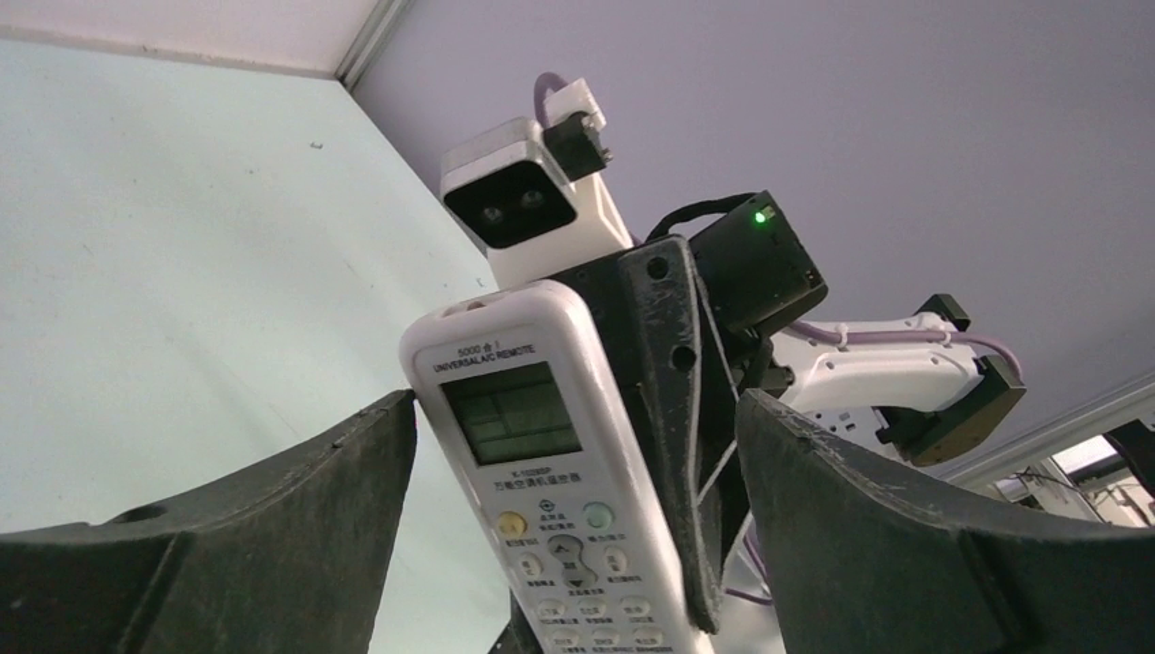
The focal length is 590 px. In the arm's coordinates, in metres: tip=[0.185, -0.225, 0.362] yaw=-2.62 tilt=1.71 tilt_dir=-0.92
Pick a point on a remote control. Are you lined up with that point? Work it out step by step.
Remote control: pixel (545, 462)
Going straight down, the gripper lands at: (575, 402)
Error right in the picture ≈ -0.001 m
Error up in the picture ≈ -0.014 m
Picture right, in the arm's axes = (cos(yaw), sin(yaw)) = (cos(-2.62), sin(-2.62)) = (-0.867, -0.498)
Picture up, in the arm's axes = (-sin(yaw), cos(yaw)) = (0.498, -0.867)
Move = error right × picture right + error up × picture up = -0.001 × (-0.867, -0.498) + (-0.014) × (0.498, -0.867) = (-0.006, 0.013) m
Goal = tip + move = (0.185, -0.225) + (-0.006, 0.013) = (0.179, -0.212) m
Distance to move = √((-0.006)² + 0.013²) = 0.014 m
Lined up (within 0.02 m)? 0.014 < 0.02, so yes
